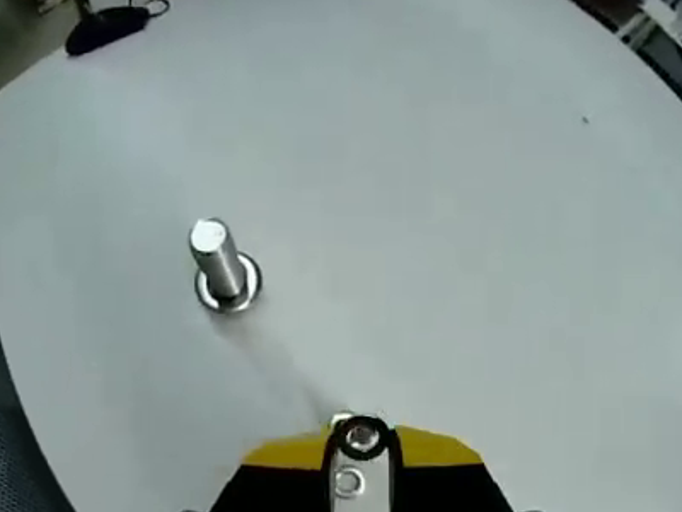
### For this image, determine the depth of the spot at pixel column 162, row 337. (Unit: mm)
Approximately 185 millimeters.

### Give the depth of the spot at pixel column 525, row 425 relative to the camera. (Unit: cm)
Roughly 18.6 centimeters.

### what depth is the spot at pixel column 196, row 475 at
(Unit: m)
Roughly 0.155 meters.

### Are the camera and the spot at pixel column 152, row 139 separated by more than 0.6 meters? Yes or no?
No

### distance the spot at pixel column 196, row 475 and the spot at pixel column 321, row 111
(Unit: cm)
Roughly 26.8 centimeters.

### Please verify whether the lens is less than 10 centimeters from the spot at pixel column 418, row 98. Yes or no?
No

